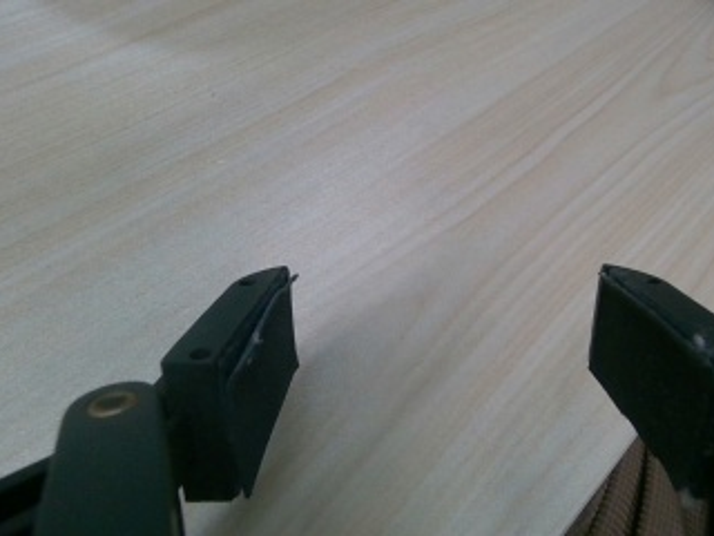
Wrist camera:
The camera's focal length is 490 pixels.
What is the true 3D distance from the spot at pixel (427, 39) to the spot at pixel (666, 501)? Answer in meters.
0.172 m
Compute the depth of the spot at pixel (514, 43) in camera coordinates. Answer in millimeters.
188 mm
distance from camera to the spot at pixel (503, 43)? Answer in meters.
0.187 m
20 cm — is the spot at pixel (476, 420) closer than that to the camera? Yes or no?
yes
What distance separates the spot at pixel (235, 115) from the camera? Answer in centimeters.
15.5 cm
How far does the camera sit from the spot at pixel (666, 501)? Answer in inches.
5.1 in
